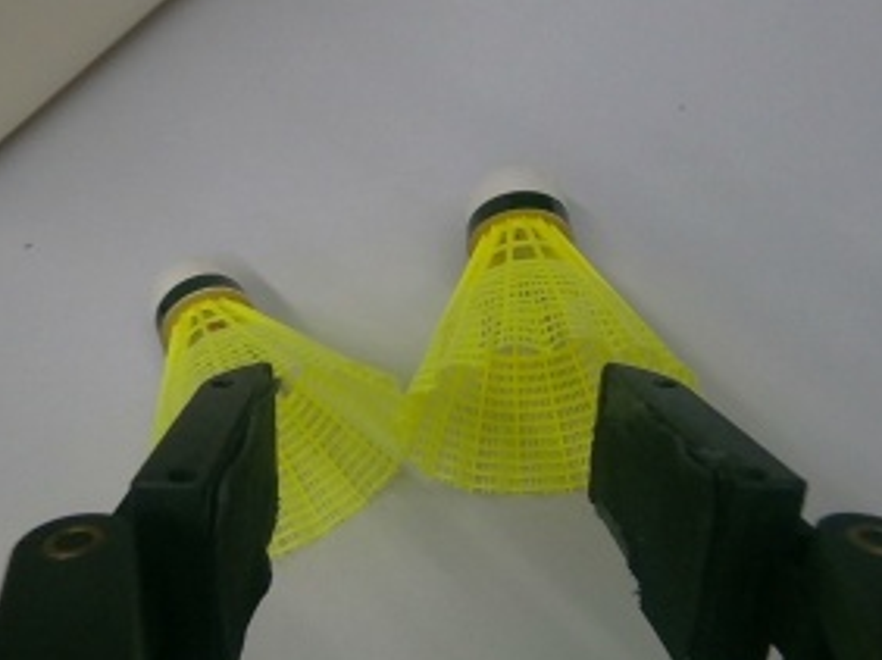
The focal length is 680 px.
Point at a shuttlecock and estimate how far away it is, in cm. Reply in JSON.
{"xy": [539, 323], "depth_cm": 15.2}
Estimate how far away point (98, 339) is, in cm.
21.5
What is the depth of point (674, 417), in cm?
8.3
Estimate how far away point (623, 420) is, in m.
0.092
